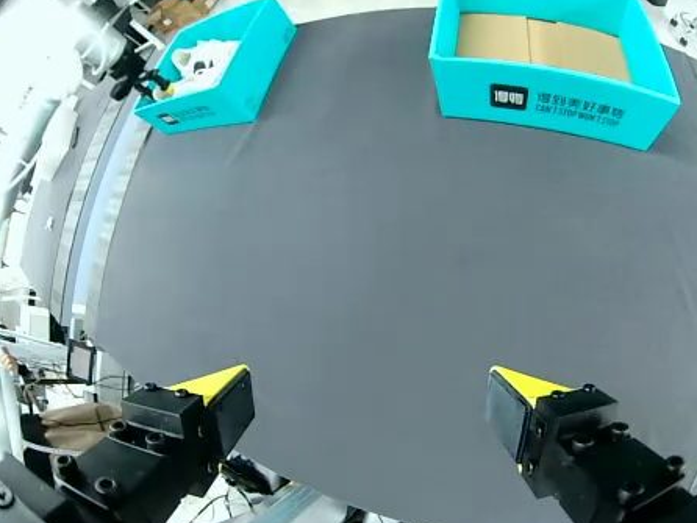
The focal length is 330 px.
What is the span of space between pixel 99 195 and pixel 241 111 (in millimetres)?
947

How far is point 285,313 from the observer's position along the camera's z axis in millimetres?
532

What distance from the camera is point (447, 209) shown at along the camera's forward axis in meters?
0.463

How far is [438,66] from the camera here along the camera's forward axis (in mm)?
378

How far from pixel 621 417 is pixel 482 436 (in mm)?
216

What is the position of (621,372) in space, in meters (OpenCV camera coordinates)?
(0.377, 0.161, 0.322)

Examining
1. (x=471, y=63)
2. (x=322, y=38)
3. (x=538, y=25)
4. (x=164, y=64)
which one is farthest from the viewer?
(x=164, y=64)

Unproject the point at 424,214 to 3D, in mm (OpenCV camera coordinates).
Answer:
(112, -70, 476)

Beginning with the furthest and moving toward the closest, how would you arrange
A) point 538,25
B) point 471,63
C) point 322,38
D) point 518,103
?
point 322,38 > point 538,25 > point 518,103 > point 471,63

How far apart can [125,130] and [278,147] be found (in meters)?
1.053

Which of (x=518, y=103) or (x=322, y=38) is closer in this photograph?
(x=518, y=103)

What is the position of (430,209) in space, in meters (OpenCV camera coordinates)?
(0.121, -0.077, 0.473)

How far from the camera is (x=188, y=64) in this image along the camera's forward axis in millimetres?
691

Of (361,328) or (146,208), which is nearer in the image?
(361,328)

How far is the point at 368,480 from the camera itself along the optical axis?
0.428 metres

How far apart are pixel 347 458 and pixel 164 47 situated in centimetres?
405.2

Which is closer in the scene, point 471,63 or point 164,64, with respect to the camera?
point 471,63

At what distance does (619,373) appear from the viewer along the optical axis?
32.3 centimetres

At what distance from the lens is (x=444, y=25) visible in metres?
0.413

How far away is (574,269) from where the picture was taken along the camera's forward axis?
1.242 feet

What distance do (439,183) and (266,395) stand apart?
0.450 m

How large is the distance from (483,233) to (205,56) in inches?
30.86

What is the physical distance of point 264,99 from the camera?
65.8cm
